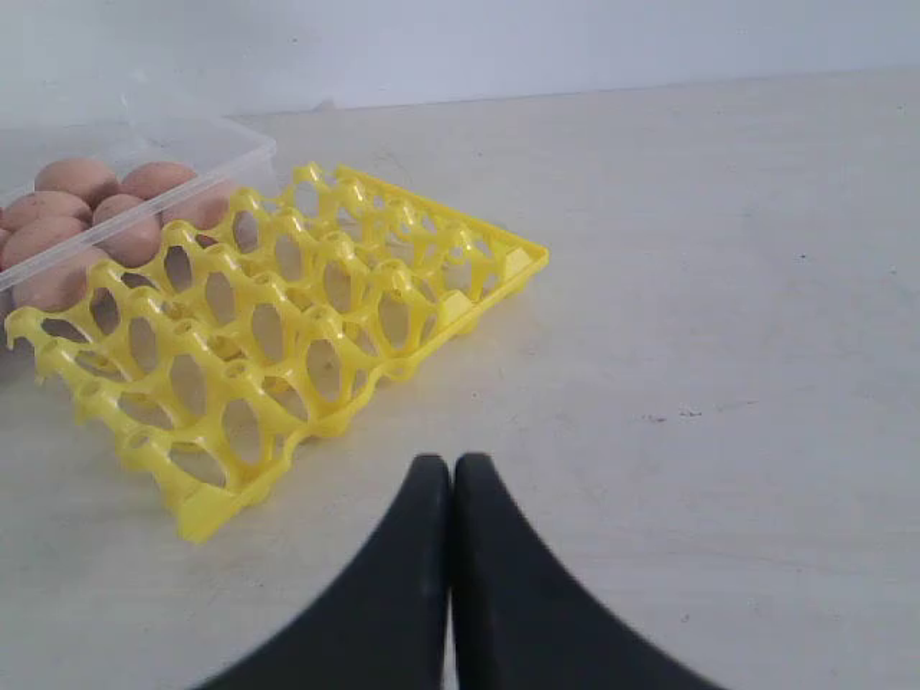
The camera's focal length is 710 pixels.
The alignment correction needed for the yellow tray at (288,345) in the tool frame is 83 mm to the left and 69 mm down.
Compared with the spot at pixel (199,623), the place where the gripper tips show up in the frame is higher.
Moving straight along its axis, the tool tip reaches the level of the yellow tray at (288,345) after 234 mm.
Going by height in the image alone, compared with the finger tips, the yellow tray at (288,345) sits higher.
